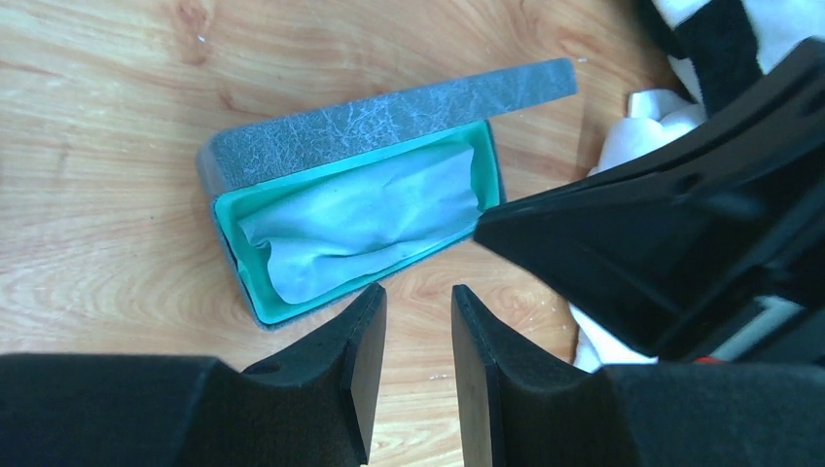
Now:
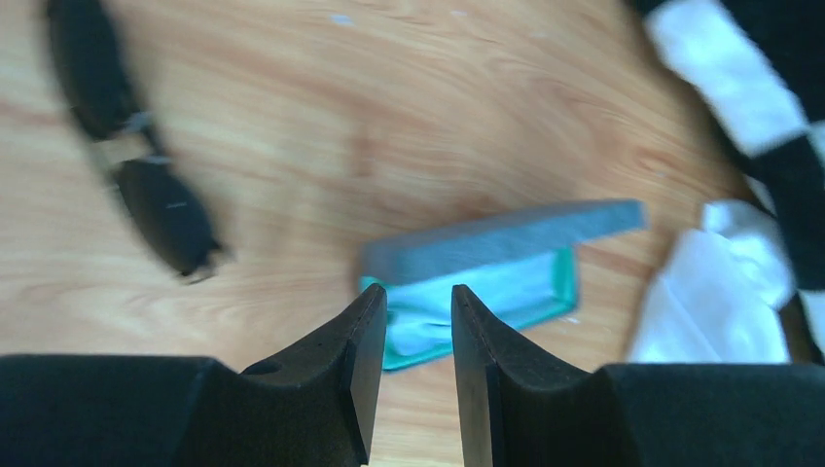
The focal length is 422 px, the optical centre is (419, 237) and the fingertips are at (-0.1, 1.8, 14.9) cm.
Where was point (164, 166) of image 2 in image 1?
out of view
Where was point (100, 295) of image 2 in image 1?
out of view
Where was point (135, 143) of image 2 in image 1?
out of view
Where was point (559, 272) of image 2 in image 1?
[480, 178]
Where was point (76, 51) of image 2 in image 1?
out of view
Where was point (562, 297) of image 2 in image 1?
[487, 206]
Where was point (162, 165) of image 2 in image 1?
out of view
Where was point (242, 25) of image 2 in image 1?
out of view
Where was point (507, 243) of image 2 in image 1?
[399, 115]
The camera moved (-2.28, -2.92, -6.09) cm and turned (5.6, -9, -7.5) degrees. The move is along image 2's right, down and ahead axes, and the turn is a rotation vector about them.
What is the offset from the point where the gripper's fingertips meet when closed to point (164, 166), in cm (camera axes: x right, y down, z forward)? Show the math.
Match in image 1: out of view, so can't triangulate
Depth ≈ 19.5 cm
Right of the camera = (x - centre x) × depth / focal length = (164 - 419) × 19.5 / 422 = -11.8 cm
Down from the camera = (y - centre y) × depth / focal length = (166 - 237) × 19.5 / 422 = -3.3 cm
From the fingertips = (right, down, depth) - fingertips = (-11.8, -3.3, 19.5) - (-0.1, 1.8, 14.9) = (-11.7, -5.1, 4.6) cm
Would the fingertips close on that exact spot? no
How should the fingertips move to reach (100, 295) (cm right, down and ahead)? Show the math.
Match in image 1: out of view, so can't triangulate
Depth ≈ 21.1 cm
Right of the camera ≈ -16.2 cm
Down from the camera ≈ 2.9 cm
From the fingertips = (right, down, depth) - fingertips = (-16.2, 2.9, 21.1) - (-0.1, 1.8, 14.9) = (-16.1, 1.1, 6.2) cm
Would the fingertips close on that exact spot? no
